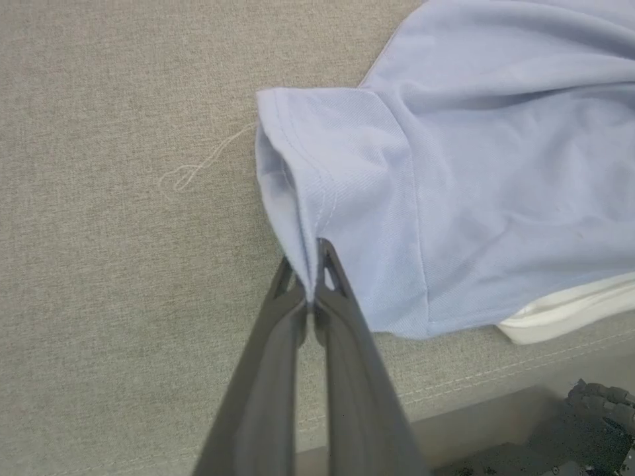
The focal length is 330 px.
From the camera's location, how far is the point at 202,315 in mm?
174

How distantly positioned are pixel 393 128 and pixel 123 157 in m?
0.16

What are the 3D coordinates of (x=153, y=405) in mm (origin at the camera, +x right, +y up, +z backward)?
(-88, -90, -168)

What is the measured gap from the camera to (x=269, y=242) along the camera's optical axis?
182mm

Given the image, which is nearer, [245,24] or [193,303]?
[193,303]

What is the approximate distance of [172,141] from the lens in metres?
0.18

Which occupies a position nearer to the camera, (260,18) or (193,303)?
(193,303)

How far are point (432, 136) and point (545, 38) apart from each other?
12.7cm

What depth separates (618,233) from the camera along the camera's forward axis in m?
0.20

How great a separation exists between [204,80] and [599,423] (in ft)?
1.96

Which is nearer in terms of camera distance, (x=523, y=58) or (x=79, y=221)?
(x=79, y=221)

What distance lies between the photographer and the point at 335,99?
0.586ft

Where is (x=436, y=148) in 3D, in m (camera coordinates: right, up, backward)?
(0.072, 0.055, -0.198)

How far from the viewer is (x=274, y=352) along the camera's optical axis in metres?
0.07

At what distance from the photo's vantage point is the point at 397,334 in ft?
0.61

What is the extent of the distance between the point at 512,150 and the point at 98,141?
25.6 cm

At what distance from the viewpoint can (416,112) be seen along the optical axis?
0.665 ft

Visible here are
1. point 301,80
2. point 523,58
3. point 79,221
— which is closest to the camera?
point 79,221

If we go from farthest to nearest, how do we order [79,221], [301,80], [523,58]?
[523,58] > [301,80] > [79,221]

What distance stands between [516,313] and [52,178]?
28.2cm

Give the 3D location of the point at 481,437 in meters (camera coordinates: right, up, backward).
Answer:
(0.277, -0.338, -0.558)

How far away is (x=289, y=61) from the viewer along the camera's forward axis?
0.659 ft
